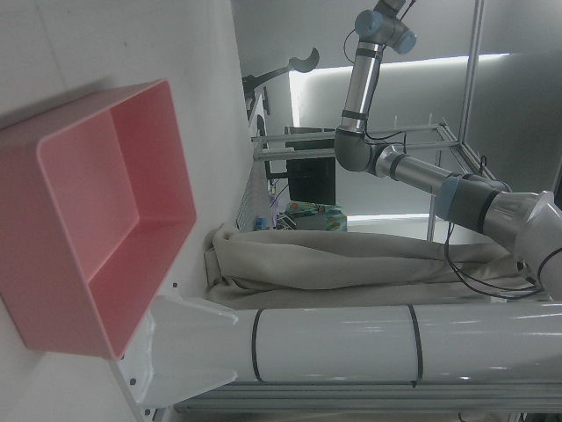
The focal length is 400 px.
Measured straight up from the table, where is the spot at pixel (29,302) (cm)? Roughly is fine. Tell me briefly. Measured up from the table, the spot at pixel (29,302) is at 3 cm.
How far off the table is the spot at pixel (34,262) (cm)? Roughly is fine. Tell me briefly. Relative to the table, the height of the spot at pixel (34,262) is 6 cm.
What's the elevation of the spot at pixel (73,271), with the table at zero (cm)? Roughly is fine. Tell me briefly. The spot at pixel (73,271) is 9 cm above the table.
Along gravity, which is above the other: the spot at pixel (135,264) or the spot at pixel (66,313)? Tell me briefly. The one that's higher is the spot at pixel (66,313).
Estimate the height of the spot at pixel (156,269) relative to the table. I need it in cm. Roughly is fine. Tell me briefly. Relative to the table, the height of the spot at pixel (156,269) is 9 cm.
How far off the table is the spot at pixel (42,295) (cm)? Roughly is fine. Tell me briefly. Measured up from the table, the spot at pixel (42,295) is at 5 cm.
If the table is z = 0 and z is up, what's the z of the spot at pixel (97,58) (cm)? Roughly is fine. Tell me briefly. The spot at pixel (97,58) is 0 cm above the table.
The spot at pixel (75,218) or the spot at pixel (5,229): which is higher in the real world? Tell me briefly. The one that's higher is the spot at pixel (5,229).
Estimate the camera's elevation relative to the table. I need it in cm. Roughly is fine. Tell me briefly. The lens's height over the table is 33 cm.
